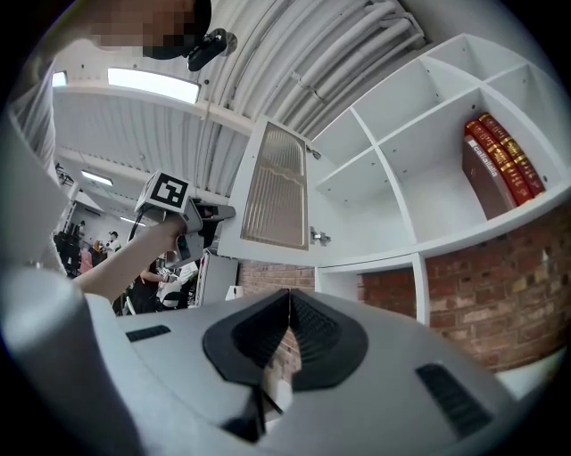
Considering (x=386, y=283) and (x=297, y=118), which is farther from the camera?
(x=297, y=118)

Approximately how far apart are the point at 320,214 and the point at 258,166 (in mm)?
278

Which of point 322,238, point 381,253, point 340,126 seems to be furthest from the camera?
point 340,126

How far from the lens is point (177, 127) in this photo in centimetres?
133.0

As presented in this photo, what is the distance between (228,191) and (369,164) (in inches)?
115.31

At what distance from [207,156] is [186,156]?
0.437 m

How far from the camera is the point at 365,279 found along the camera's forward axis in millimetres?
543

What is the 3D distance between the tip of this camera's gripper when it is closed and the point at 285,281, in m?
1.030

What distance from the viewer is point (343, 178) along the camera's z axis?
47.4 cm

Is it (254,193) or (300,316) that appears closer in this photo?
(300,316)

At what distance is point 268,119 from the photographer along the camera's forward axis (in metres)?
0.528

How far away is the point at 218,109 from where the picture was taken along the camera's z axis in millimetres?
1134

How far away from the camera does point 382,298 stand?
45.2 cm

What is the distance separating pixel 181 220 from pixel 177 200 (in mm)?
40

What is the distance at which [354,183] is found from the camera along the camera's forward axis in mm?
493

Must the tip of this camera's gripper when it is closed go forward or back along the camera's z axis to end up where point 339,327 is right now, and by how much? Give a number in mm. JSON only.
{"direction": "back", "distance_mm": 51}

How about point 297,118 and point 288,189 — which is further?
point 297,118

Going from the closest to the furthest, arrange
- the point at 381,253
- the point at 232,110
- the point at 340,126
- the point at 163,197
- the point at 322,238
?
the point at 163,197 < the point at 381,253 < the point at 322,238 < the point at 340,126 < the point at 232,110

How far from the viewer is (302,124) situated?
109.3cm

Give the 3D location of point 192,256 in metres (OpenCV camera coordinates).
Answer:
(-0.167, 0.054, 0.203)

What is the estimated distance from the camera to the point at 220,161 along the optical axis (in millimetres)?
1998

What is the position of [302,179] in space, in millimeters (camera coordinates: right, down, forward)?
(55, -181, 504)

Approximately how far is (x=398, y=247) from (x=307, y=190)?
0.402m

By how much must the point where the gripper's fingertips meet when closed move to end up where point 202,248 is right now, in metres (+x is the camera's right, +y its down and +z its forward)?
(-0.152, -0.012, 0.117)

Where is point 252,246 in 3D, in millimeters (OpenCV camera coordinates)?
(-87, 49, 320)

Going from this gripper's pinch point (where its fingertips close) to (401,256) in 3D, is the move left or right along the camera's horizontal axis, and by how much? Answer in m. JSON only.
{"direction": "right", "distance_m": 0.240}

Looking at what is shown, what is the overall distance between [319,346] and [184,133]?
8.215ft
